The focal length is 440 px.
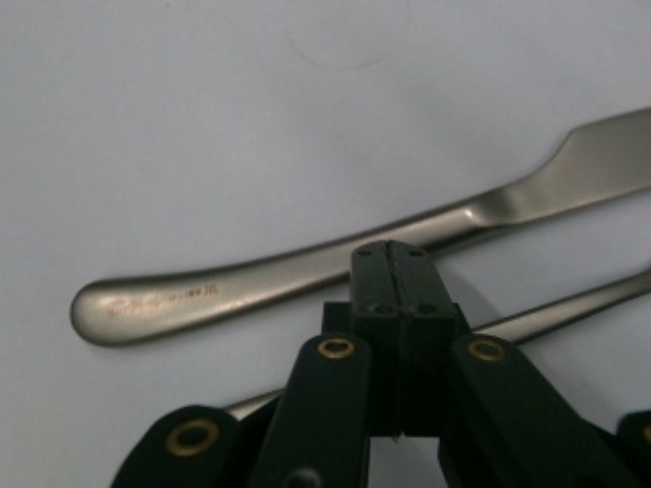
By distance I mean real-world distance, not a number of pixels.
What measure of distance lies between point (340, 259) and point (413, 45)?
6.8 cm

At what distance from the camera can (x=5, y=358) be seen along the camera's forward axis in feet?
0.391

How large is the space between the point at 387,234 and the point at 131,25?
110mm

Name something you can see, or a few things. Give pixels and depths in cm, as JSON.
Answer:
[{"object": "long steel table knife", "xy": [440, 238], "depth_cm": 11.1}]

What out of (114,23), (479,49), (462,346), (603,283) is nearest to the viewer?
(462,346)

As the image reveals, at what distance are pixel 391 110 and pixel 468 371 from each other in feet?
0.274

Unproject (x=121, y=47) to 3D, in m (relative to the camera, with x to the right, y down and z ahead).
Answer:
(-0.066, -0.063, 0.144)

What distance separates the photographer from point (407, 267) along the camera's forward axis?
0.086 m

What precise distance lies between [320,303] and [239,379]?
0.089 feet

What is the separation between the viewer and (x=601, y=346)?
0.326 feet

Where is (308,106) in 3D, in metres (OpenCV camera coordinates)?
(-0.005, -0.040, 0.128)

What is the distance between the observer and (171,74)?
0.454 ft

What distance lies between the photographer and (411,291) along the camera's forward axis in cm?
7.8

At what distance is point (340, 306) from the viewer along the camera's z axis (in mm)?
83

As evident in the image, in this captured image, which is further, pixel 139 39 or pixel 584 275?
pixel 139 39

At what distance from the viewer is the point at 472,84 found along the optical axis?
0.123 meters

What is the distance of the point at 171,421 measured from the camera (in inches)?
2.28

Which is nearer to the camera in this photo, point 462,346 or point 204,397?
point 462,346
